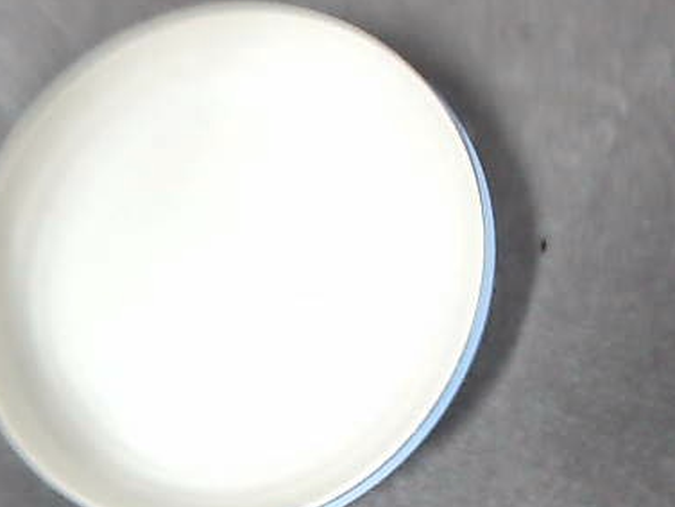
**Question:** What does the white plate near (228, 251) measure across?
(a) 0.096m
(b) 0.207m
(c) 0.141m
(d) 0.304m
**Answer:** (b) 0.207m

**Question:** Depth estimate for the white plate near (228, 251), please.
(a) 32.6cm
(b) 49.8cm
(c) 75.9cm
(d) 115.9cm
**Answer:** (a) 32.6cm

